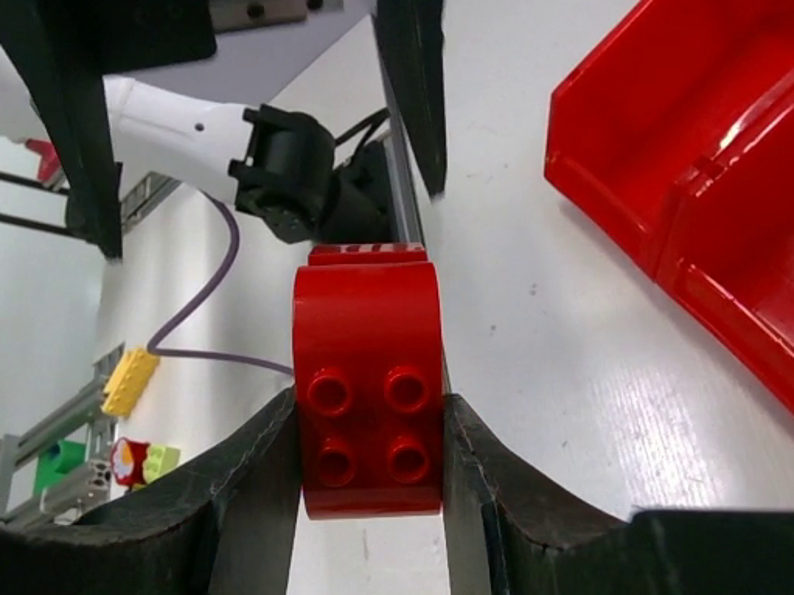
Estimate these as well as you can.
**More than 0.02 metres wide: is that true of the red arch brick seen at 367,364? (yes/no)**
yes

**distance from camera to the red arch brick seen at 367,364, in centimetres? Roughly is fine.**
13 centimetres

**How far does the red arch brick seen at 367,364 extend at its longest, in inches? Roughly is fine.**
3 inches

